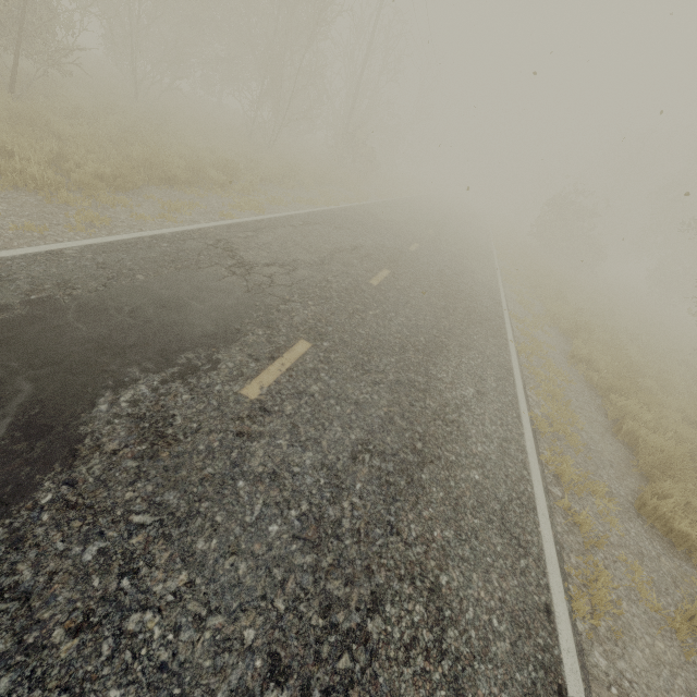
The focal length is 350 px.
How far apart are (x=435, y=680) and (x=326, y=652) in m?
0.80

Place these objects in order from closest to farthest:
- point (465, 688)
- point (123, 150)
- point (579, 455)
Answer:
point (465, 688) → point (579, 455) → point (123, 150)

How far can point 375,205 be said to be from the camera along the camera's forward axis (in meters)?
17.9

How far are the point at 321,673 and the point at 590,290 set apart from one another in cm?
2443

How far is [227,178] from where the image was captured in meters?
10.5

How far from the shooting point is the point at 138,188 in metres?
8.13

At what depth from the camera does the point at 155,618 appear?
6.70ft

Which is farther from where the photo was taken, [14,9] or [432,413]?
[14,9]

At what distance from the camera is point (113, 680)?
1.79 m

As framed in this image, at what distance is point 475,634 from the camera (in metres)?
2.71

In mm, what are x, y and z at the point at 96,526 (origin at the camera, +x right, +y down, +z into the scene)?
(-1655, 1169, 2287)

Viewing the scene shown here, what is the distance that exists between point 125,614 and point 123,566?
0.88ft

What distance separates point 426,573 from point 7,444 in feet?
11.0

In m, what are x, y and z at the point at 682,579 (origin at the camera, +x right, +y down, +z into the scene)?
(4.20, 2.91, 4.38)

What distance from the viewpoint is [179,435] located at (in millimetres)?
3051

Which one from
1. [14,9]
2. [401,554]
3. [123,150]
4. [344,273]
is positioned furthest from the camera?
[14,9]

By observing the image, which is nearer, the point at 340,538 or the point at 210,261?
the point at 340,538

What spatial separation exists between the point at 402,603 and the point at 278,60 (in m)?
20.8

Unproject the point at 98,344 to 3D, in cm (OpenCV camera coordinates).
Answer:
(-255, -4, 356)

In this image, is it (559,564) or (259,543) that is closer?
(259,543)

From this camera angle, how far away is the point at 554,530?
4094mm
